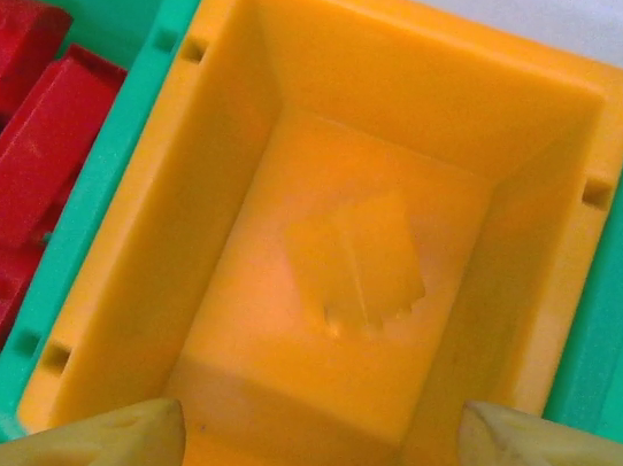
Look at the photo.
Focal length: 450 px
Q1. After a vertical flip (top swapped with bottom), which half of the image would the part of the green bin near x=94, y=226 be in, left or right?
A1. left

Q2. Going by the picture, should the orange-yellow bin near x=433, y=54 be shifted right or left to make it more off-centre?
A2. right

